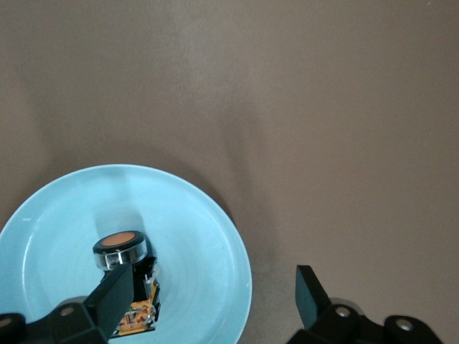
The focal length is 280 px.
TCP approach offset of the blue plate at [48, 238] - 0.042 m
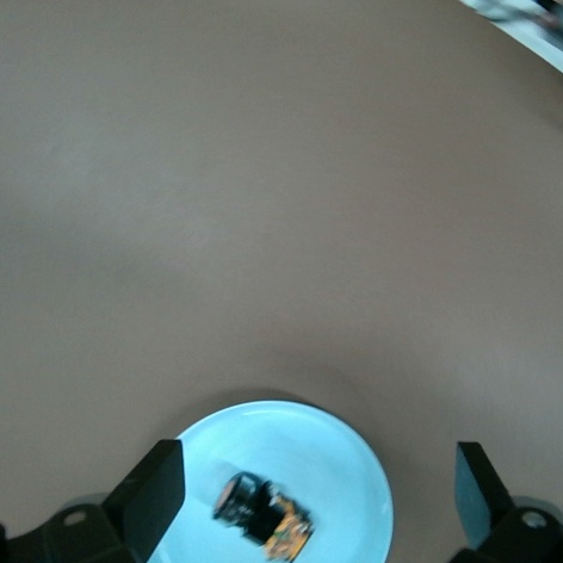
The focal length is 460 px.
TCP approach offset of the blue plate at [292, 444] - 0.182 m
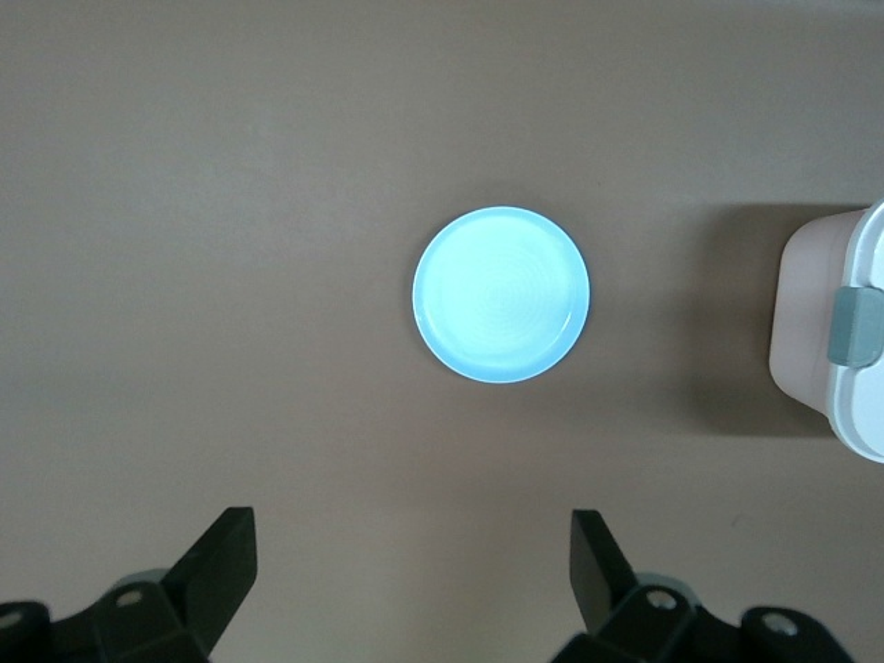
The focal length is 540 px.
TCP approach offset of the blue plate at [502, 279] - 0.421 m
